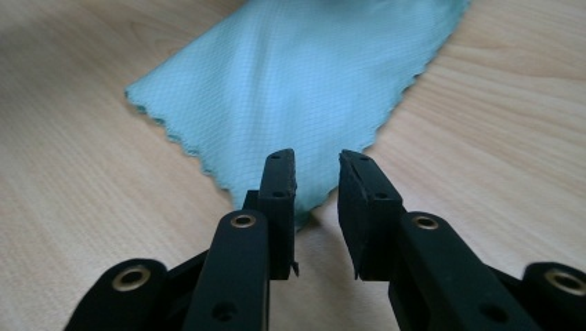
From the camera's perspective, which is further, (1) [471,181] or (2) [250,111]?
(2) [250,111]

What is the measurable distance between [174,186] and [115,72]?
3.73 inches

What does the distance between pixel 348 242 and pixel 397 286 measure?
20 mm

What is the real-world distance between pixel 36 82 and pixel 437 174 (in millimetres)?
224

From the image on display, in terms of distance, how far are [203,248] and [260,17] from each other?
0.517 ft

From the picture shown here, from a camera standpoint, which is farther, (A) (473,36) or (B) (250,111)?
(A) (473,36)

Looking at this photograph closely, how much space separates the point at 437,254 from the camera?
0.189ft

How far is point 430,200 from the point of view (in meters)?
0.125

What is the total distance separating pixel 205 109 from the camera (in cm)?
15.7

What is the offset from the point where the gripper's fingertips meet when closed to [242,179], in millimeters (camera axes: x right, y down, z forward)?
(-31, 0, 20)

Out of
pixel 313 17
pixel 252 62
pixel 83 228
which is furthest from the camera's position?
pixel 313 17

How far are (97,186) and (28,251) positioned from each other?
0.112 ft

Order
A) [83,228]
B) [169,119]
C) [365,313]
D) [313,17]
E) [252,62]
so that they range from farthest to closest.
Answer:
[313,17] > [252,62] > [169,119] > [83,228] > [365,313]

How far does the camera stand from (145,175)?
0.137 meters

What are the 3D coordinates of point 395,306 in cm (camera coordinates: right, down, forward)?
(2.5, 3.4, 7.1)

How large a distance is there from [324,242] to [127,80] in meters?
0.145

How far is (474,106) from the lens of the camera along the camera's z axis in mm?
152

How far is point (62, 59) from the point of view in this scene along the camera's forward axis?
0.186 m

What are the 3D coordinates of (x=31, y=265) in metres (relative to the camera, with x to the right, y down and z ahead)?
(-0.102, 0.039, 0.116)

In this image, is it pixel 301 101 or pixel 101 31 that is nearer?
pixel 301 101

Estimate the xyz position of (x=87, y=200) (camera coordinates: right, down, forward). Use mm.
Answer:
(-90, 16, 131)

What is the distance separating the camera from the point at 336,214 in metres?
0.123

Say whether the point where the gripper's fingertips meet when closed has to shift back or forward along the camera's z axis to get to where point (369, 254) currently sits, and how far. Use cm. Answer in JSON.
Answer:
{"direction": "back", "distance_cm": 3.9}

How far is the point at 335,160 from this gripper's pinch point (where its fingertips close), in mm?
26

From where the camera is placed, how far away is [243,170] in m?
0.135

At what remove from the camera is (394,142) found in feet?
0.463

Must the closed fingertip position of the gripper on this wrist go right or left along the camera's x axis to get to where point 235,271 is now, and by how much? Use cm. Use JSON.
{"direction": "left", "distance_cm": 1.9}
